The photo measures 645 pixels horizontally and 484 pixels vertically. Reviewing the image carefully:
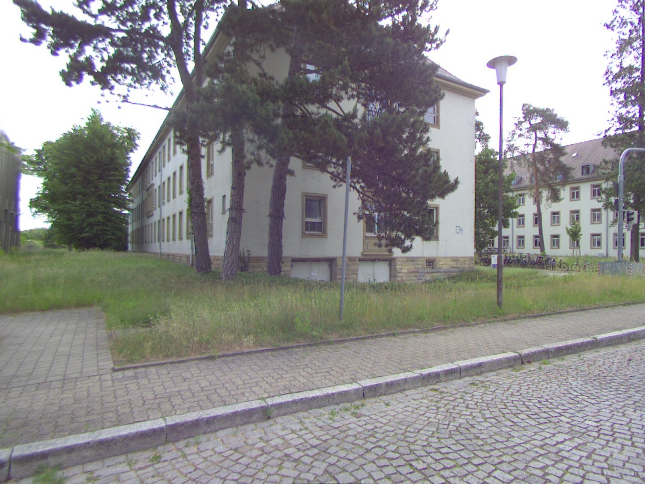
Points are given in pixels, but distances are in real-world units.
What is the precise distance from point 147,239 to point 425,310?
1865 inches

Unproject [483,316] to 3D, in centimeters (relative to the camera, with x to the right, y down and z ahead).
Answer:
(325, 143, 790)

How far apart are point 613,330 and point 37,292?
12.2 m

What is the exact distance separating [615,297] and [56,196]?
5200cm

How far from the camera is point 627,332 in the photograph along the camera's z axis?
7.38m

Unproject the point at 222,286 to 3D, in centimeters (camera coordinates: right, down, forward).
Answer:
(-261, 113, 1047)

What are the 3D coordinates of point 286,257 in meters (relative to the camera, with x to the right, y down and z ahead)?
(-1.80, 0.77, 20.24)

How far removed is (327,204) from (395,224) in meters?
7.72

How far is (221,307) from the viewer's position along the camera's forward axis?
7470 millimetres

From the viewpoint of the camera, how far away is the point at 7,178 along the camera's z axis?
109ft

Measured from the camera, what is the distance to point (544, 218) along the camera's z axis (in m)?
63.2

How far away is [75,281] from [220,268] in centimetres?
438

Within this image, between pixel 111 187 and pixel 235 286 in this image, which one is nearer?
pixel 235 286

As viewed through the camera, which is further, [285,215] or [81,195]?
[81,195]

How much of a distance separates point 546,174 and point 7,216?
6101 centimetres

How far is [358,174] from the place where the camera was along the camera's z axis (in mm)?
17230

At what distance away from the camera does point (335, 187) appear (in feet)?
71.1

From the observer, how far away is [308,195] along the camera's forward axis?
21.2 metres

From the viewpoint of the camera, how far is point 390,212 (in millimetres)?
15244

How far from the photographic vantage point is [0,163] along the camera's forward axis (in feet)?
101

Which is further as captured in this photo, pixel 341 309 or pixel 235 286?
pixel 235 286

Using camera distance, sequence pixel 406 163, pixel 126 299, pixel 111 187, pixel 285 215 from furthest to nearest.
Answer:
pixel 111 187 > pixel 285 215 > pixel 406 163 > pixel 126 299

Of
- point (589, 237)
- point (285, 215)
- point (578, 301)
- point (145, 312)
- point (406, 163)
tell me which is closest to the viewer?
point (145, 312)
